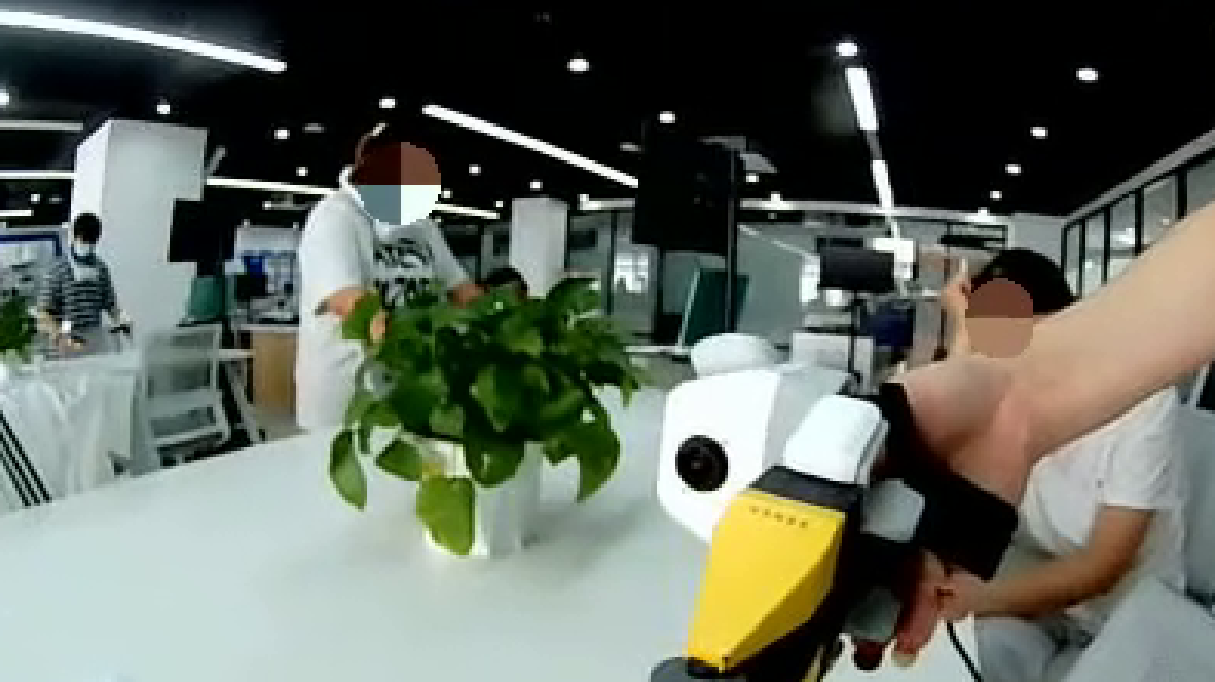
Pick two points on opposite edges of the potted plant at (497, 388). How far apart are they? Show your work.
Physical size ≈ 27.1 cm
Edges: (440, 545), (532, 296)
Size in pixels = sqrt((532 - 440)^2 + (545 - 296)^2) = 265 px
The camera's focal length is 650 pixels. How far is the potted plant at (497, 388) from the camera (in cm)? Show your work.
Distance = focal length * physical size / size in pixels = 650 * 27.1 / 265 = 66.5 cm
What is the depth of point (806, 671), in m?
0.145
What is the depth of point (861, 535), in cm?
17.3
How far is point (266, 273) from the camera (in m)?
4.689
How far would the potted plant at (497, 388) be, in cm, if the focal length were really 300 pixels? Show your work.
Distance = focal length * physical size / size in pixels = 300 * 27.1 / 265 = 30.7 cm
